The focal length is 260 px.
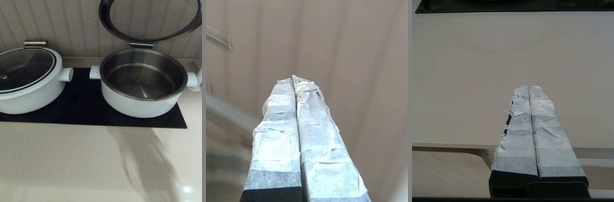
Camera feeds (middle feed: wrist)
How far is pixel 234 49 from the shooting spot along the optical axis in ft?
1.686

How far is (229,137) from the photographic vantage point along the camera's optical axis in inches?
25.87

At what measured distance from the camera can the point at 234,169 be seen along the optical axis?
53.3 centimetres

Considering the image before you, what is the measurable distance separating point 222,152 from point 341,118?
246 mm

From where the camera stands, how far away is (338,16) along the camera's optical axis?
0.413 meters

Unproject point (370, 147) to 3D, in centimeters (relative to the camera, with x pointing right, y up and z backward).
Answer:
(11.5, -8.7, -50.0)

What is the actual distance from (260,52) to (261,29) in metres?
0.044

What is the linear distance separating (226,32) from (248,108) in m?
0.175

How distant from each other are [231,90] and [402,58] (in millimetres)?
355

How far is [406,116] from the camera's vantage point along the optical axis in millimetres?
448

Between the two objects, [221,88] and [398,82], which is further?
[221,88]

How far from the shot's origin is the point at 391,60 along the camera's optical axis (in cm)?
41.5

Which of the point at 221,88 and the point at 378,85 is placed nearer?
the point at 378,85

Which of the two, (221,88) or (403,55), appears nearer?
(403,55)

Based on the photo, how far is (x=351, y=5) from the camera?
0.400 m

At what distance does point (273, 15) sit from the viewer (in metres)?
0.449

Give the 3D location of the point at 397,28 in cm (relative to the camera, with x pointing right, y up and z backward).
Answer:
(12.8, 10.5, -39.3)

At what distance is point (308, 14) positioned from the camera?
0.428m

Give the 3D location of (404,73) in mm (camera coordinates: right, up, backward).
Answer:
(147, 41, -417)

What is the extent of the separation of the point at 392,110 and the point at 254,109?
0.284m

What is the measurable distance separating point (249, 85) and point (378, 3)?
0.965 feet
